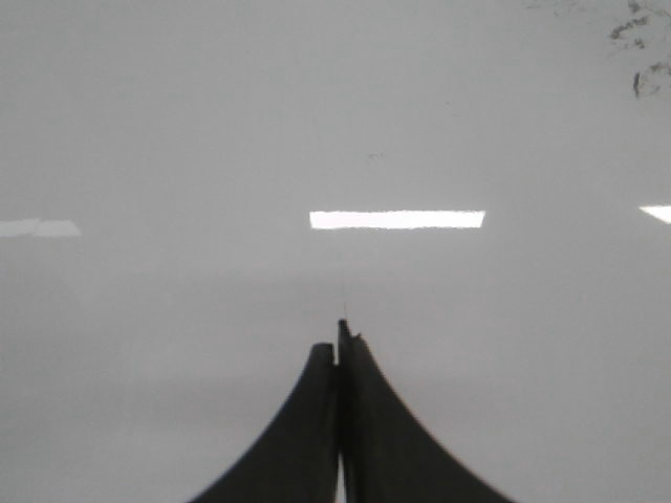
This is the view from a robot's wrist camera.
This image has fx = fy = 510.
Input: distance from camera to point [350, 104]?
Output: 0.318 m
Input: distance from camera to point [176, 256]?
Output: 0.313 m
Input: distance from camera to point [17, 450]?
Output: 0.308 m
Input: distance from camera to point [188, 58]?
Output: 0.323 m
